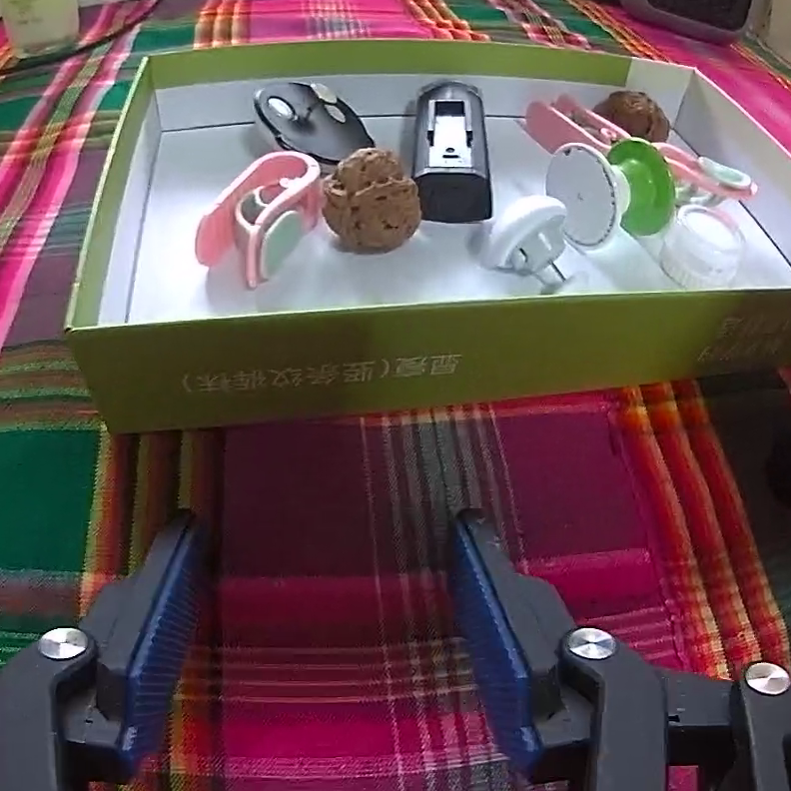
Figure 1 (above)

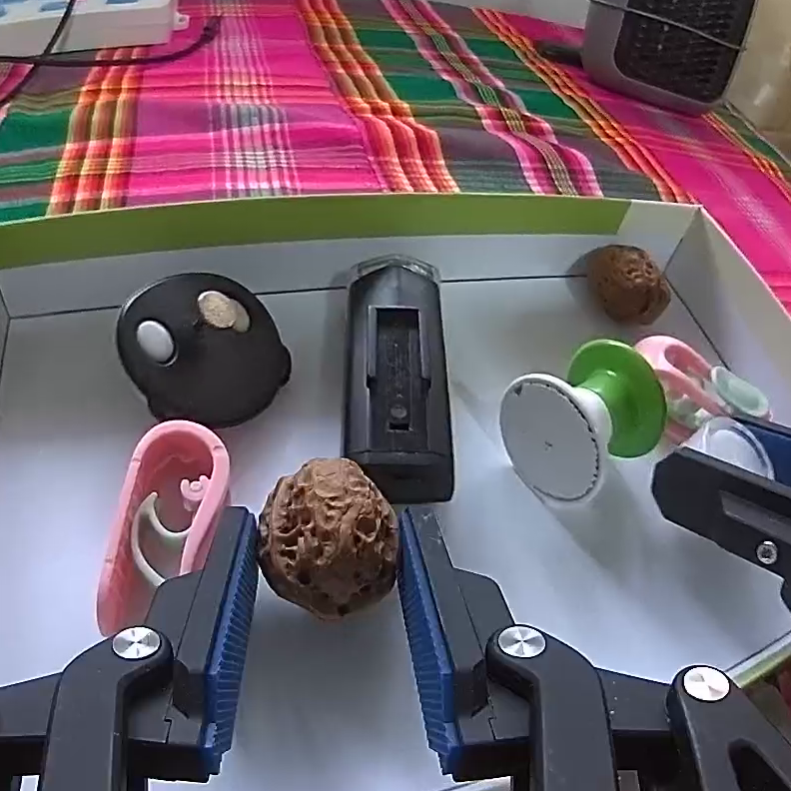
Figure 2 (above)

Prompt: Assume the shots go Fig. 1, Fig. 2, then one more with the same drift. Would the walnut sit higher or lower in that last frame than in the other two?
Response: Lower

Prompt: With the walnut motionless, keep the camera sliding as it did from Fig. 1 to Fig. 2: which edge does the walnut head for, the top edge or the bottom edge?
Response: The bottom edge

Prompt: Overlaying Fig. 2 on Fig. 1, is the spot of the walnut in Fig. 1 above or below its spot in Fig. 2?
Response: Above

